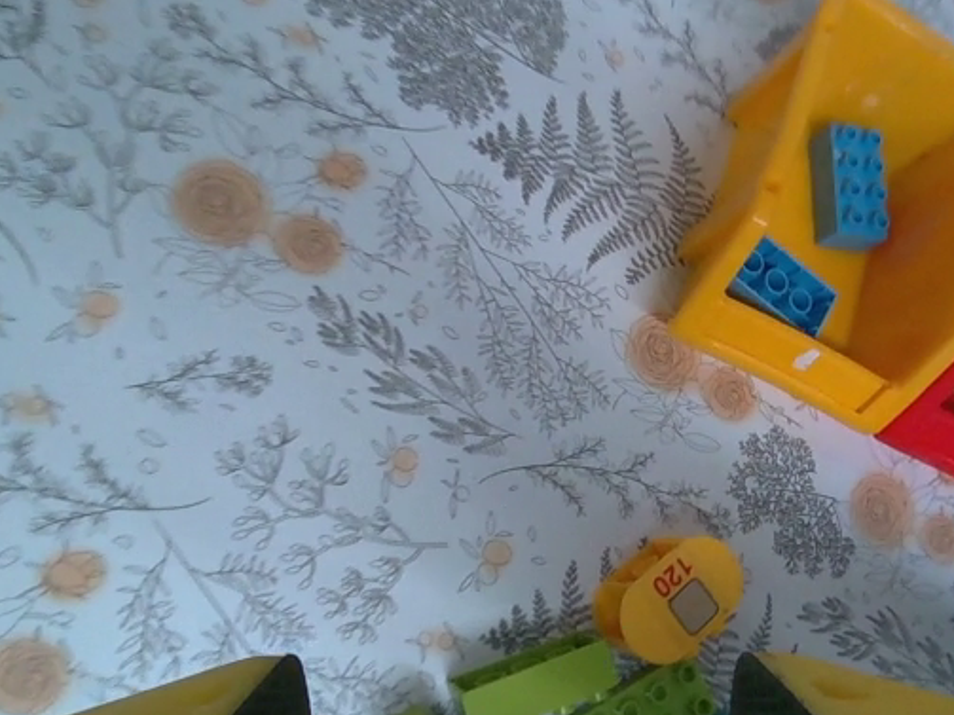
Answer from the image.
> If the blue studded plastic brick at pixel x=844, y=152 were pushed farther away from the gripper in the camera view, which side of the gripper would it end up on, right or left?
right
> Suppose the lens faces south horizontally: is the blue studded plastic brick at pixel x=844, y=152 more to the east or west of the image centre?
west
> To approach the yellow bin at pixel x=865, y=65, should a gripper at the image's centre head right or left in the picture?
right
